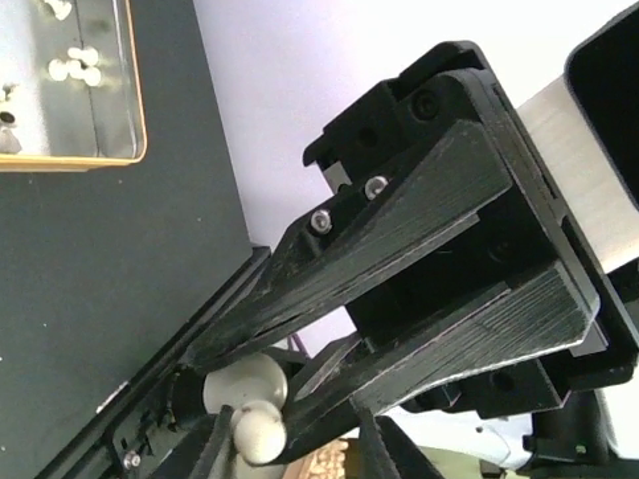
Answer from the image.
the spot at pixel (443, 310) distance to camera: 115 mm
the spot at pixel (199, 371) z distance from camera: 91 mm
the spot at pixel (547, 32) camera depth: 594 mm
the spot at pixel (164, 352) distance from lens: 520 mm
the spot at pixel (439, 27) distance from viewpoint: 623 mm
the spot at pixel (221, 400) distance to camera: 95 mm
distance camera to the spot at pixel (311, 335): 796 mm
